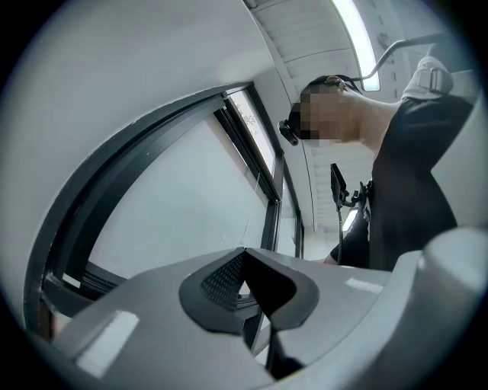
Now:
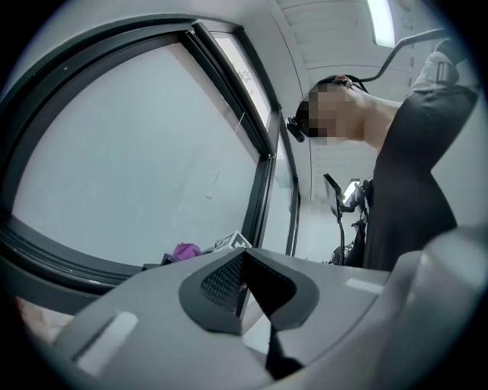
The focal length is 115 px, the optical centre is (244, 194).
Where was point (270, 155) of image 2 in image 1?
[277, 200]
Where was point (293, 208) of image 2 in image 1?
[298, 239]
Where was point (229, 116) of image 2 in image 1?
[248, 174]
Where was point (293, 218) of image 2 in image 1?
[297, 249]
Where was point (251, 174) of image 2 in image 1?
[262, 216]
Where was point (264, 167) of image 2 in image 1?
[273, 210]
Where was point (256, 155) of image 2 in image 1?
[266, 201]
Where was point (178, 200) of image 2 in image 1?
[219, 244]
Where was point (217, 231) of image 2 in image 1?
hidden
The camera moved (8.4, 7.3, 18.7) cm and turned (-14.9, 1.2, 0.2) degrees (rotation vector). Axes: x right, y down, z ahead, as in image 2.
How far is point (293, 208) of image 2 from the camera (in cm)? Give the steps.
In image 1: (298, 239)
Lens distortion: small
Without the rotation = (298, 239) rotated by (14.9, -1.2, -0.2) degrees = (292, 207)
Disparity in x = 292 - 293 = -1 px, too small to triangulate
Depth by eye ~ 240.8 cm
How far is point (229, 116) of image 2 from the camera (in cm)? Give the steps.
In image 1: (248, 174)
Lens distortion: too large to triangulate
Depth by eye ~ 51.6 cm
